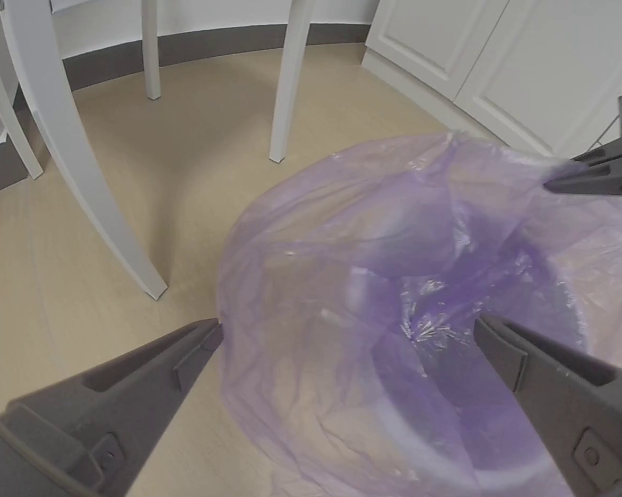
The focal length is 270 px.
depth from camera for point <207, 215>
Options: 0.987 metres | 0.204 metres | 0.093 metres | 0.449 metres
0.449 metres
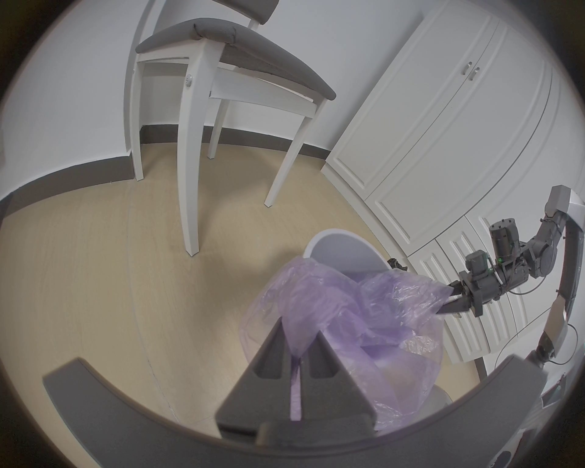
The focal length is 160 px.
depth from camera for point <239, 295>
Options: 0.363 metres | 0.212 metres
0.363 metres
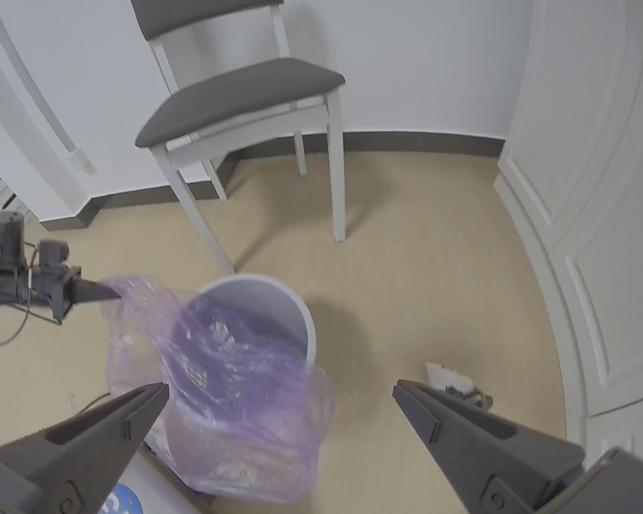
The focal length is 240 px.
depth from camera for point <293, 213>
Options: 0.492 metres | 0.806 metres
0.806 metres
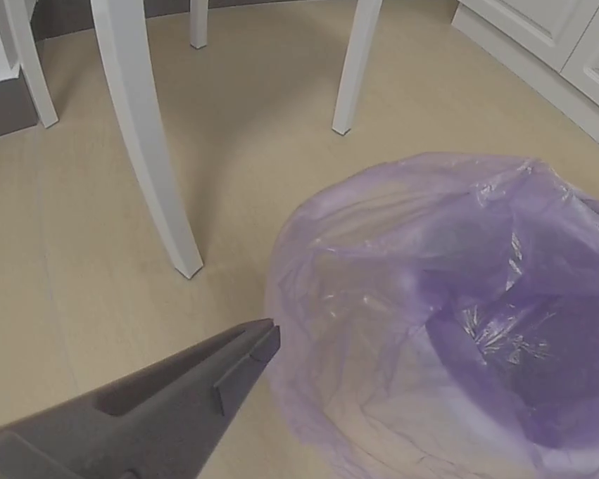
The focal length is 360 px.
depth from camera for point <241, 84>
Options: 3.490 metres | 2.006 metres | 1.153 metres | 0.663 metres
0.663 metres
